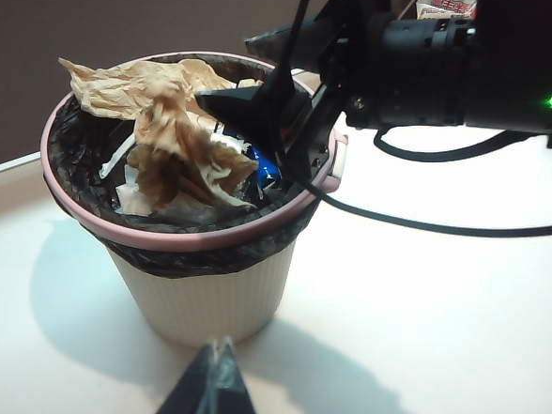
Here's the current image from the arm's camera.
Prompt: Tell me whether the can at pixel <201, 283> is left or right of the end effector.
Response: Left

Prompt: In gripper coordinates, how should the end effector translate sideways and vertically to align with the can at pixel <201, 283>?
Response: Left by 1.7 inches, down by 6.6 inches

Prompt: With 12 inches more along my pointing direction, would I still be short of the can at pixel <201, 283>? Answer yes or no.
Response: No

